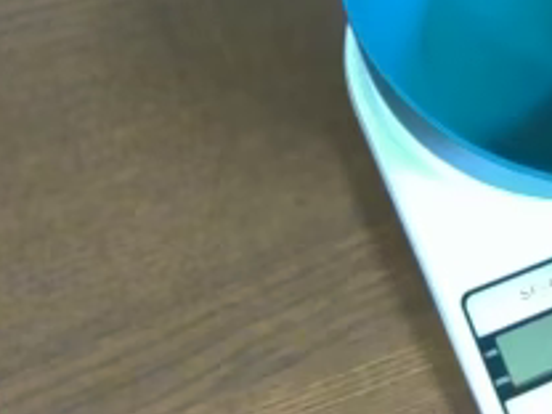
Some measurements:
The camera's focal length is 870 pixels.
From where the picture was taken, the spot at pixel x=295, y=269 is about three hundred fifty-one millimetres away.
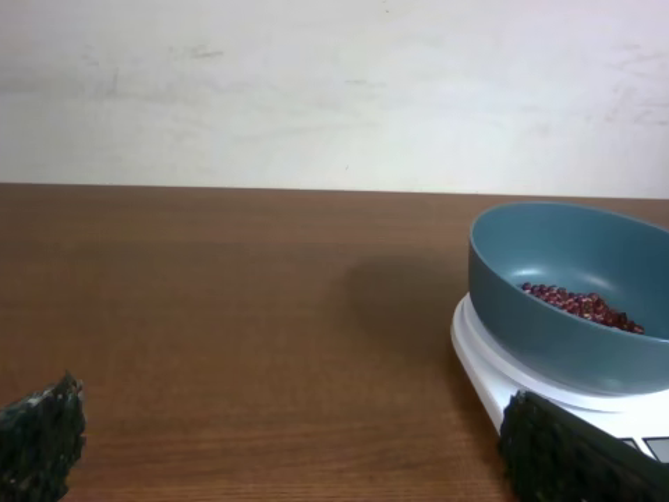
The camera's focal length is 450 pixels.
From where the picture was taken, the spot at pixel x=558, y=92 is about six hundred eleven millimetres away.
